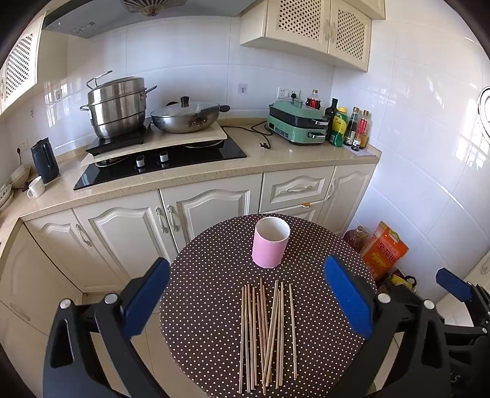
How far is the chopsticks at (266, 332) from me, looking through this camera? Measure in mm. Approximately 328 millimetres.
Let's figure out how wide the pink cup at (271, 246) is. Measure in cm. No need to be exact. That'd be about 8 centimetres.
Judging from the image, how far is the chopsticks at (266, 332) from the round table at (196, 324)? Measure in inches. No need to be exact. Roughly 6 inches.
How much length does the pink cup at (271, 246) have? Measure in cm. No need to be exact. Approximately 13 centimetres.
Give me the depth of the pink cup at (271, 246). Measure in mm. About 408 millimetres.
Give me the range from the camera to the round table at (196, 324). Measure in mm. Approximately 339 millimetres.
